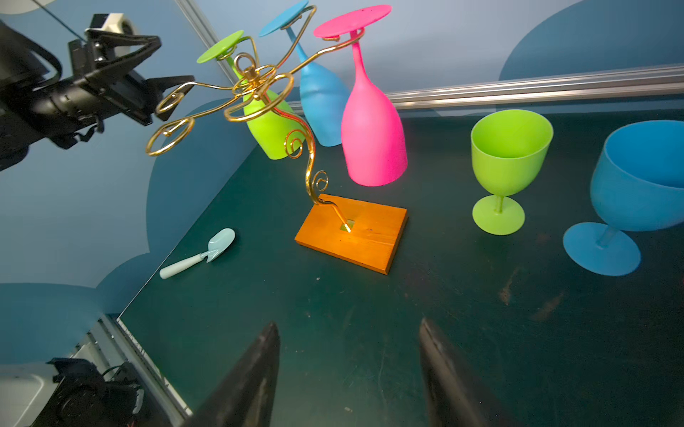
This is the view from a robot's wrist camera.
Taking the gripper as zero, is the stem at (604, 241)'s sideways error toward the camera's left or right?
Right
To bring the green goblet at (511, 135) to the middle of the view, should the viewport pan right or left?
Right
